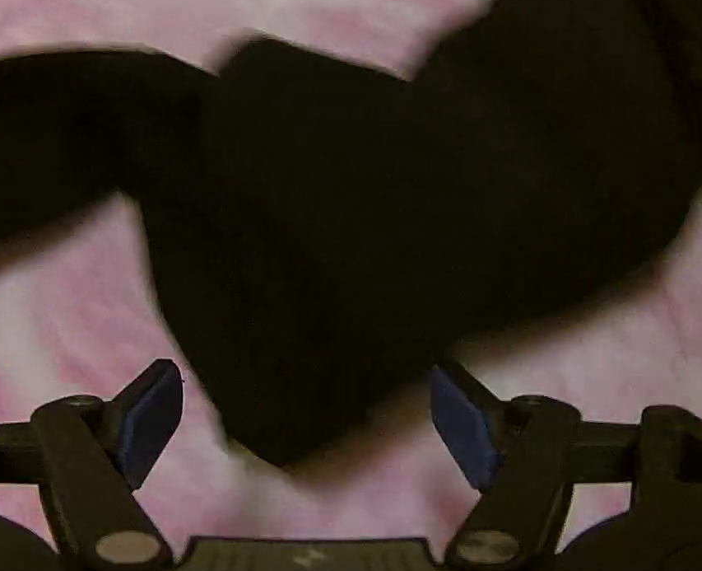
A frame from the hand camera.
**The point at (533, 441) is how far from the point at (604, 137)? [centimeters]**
About 26.7 centimeters

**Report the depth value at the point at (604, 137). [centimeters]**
About 31.1 centimeters

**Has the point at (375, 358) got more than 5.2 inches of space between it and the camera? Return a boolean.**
True

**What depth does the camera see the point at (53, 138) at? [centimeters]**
About 25.9 centimeters

